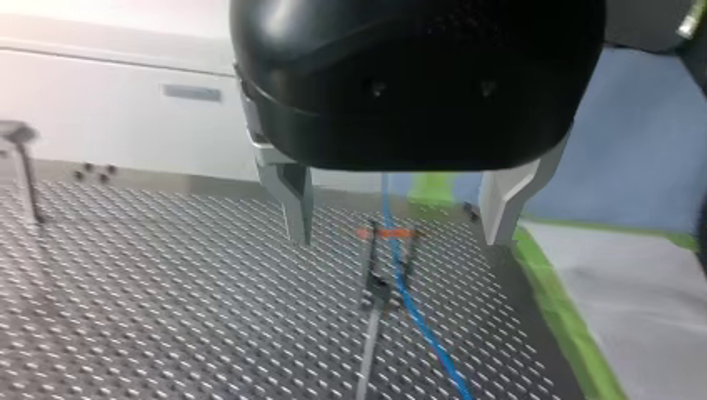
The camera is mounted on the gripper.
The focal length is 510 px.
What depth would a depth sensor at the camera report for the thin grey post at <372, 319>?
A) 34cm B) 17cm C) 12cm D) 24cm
A)
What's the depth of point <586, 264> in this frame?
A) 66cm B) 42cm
A)
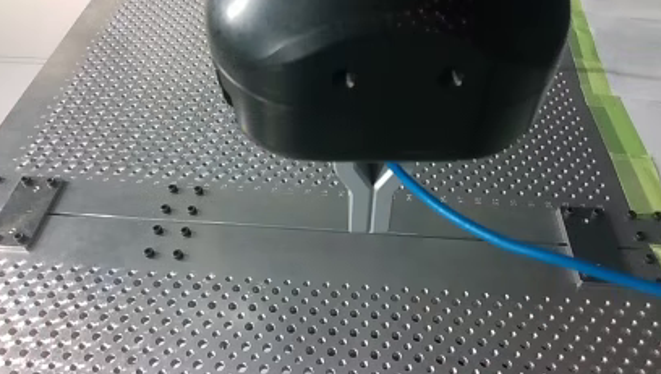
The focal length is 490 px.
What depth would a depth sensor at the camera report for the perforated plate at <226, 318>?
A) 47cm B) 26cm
A)
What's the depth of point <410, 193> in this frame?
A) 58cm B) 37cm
A)
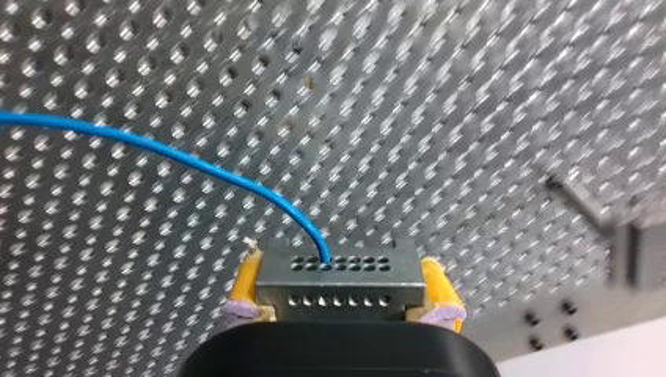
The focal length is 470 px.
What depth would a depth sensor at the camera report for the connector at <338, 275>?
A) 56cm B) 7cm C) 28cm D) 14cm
D)
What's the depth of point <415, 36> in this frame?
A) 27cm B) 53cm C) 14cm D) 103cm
A)
